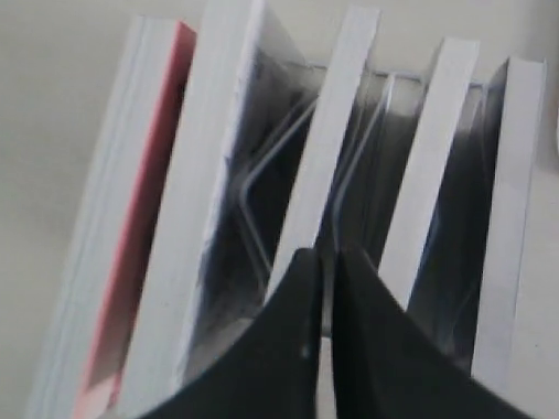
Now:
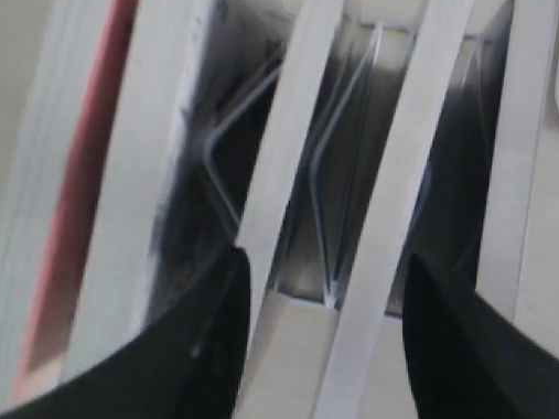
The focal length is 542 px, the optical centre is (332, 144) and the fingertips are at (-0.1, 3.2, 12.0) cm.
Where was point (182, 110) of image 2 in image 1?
[225, 158]
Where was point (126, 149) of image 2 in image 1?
[179, 193]
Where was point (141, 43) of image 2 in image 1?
[192, 101]
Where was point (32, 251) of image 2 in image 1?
[95, 284]
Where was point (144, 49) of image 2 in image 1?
[195, 106]
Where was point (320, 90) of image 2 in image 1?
[343, 141]
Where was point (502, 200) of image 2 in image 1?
[500, 233]
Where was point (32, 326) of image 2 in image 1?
[93, 350]
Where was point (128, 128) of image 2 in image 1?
[181, 175]
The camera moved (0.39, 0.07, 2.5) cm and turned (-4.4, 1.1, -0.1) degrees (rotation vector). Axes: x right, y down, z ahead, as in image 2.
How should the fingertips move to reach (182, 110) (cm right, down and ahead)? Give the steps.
Same point in image 1: (225, 158)
Lens distortion: small
Without the rotation = (225, 158) rotated by (4.4, -1.1, 0.1) degrees = (214, 116)
Parallax in x = 214 - 182 = 32 px
Pixels from centre = 214 - 332 = -118 px
Depth = (focal length · move right - pixels from centre · move ahead) / parallax = (542 · 0.39 - (-118) · 2.5) / 32 = (211.38 - (-295)) / 32 = 506.38 / 32 = 15.8 cm
Right of the camera = (x - centre x) · depth / focal length = (182 - 332) · 15.8 / 542 = -4.4 cm
Down from the camera = (y - centre y) · depth / focal length = (110 - 144) · 15.8 / 542 = -1.0 cm
Offset = (right, down, depth) - fingertips = (-4.4, -1.0, 15.8) - (-0.1, 3.2, 12.0) = (-4.3, -4.2, 3.8) cm
If I closed now, would that point be between the fingertips? no
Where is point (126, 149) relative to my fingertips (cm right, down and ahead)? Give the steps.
Same point in image 1: (179, 193)
Lens distortion: small
Without the rotation = (179, 193) rotated by (4.4, -1.1, 0.1) degrees = (168, 151)
Parallax in x = 168 - 126 = 42 px
Pixels from centre = 168 - 332 = -164 px
Depth = (focal length · move right - pixels from centre · move ahead) / parallax = (542 · 0.39 - (-164) · 2.5) / 42 = (211.38 - (-410)) / 42 = 621.38 / 42 = 14.8 cm
Right of the camera = (x - centre x) · depth / focal length = (126 - 332) · 14.8 / 542 = -5.6 cm
Down from the camera = (y - centre y) · depth / focal length = (149 - 144) · 14.8 / 542 = 0.1 cm
Offset = (right, down, depth) - fingertips = (-5.6, 0.1, 14.8) - (-0.1, 3.2, 12.0) = (-5.5, -3.1, 2.8) cm
If I closed now, would that point be between the fingertips? no
